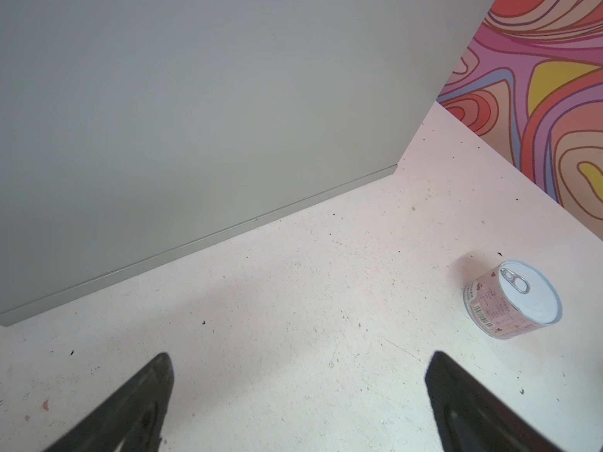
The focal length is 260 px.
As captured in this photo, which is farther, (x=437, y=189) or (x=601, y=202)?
(x=601, y=202)

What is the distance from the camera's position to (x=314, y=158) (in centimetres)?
31.1

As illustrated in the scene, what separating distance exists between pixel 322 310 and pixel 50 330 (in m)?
0.27

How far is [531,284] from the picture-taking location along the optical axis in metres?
0.31

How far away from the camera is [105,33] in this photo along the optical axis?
0.432ft

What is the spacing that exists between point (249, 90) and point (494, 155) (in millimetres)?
596

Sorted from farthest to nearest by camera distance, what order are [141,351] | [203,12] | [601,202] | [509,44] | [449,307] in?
[509,44] > [601,202] > [449,307] > [141,351] > [203,12]

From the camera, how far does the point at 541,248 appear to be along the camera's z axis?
439 millimetres

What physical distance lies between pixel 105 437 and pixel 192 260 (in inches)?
10.38

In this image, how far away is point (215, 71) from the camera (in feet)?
0.57

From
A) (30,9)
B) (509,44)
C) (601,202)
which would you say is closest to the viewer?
(30,9)

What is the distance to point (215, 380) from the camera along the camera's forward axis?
254mm

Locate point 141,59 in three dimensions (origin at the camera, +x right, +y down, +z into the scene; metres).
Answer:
(-0.093, -0.091, 0.148)

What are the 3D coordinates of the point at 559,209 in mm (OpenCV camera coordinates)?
(498, -30, 506)

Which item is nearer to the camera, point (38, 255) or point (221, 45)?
point (221, 45)

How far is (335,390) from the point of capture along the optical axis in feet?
0.88

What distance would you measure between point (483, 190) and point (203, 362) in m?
0.54

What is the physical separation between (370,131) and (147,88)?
0.26 m

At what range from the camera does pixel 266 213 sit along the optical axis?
344 mm

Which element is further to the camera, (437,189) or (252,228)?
(437,189)

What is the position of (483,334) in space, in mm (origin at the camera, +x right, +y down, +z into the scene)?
(230, 128, 333)

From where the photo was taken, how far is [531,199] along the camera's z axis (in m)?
0.51

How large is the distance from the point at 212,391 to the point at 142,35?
26.8cm
